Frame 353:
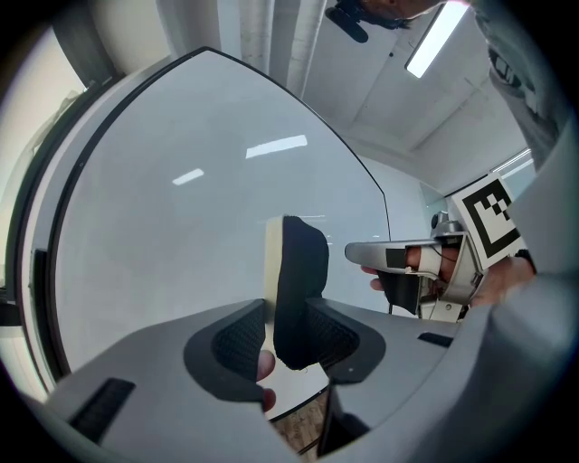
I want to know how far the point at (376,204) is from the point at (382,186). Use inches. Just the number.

42.9

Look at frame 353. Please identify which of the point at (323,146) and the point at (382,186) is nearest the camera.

point at (323,146)

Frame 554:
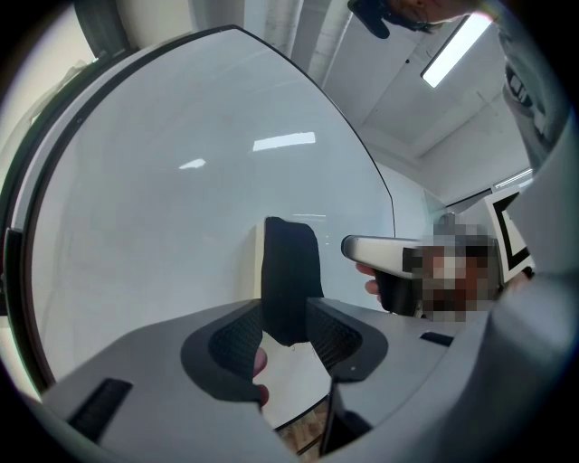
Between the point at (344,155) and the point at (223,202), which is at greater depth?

point at (344,155)

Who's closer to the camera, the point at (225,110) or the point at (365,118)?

point at (225,110)

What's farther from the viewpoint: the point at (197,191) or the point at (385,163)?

point at (385,163)

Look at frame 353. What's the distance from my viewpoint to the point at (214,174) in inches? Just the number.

7.1

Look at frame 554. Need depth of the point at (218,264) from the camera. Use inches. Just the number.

4.9

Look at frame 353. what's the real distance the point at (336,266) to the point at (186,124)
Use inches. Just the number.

17.0

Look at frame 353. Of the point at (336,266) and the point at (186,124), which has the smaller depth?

point at (186,124)

